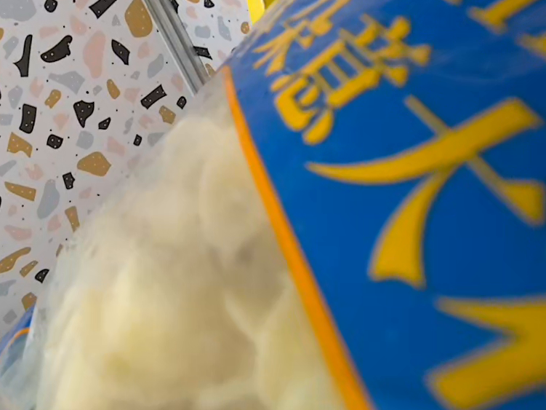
Operator: depth from camera for the spot at pixel (83, 76)
I need it in centimeters.
Robot: 75.7 centimeters
Operator: please estimate depth for the spot at pixel (91, 50)
I need it in centimeters.
Robot: 75.2 centimeters
Operator: The spot at pixel (80, 129) — depth (centimeters)?
Robot: 77.7 centimeters
Operator: So how far away from us is the spot at pixel (218, 33) in this picture (centimeters)?
Robot: 78.6 centimeters
Operator: I want to know how far the spot at pixel (14, 1) is from the camera. I need it in centimeters.
Robot: 64.5 centimeters
Operator: Give me the range from the camera to the spot at pixel (182, 9). I need it in centimeters.
Robot: 79.2 centimeters
